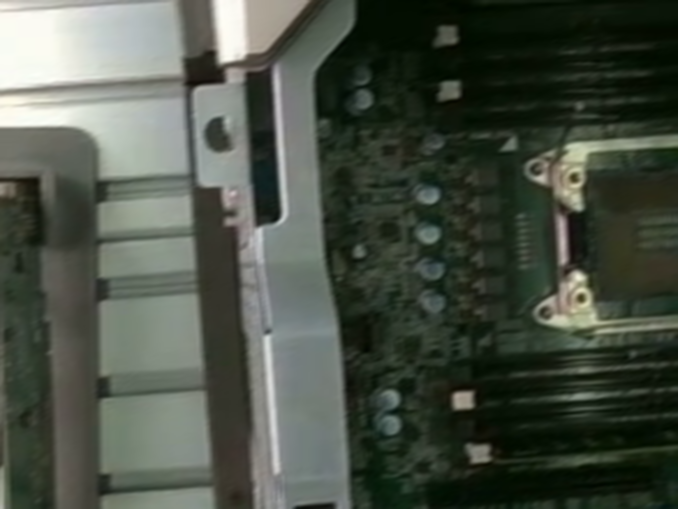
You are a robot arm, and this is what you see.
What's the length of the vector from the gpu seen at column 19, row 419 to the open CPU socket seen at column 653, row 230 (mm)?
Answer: 249 mm
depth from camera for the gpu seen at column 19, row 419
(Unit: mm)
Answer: 291 mm
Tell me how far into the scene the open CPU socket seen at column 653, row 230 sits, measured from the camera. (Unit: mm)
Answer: 370 mm
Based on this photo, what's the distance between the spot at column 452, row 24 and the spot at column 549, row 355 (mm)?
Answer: 133 mm
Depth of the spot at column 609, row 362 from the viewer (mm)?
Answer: 367 mm
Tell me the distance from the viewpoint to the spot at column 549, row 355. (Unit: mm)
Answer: 364 mm
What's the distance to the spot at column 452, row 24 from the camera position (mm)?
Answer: 357 mm
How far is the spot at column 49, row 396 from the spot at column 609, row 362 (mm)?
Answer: 217 mm
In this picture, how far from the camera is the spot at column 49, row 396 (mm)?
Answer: 333 mm
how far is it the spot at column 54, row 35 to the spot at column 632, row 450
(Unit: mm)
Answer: 282 mm
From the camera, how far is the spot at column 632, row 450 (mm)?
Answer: 366 mm
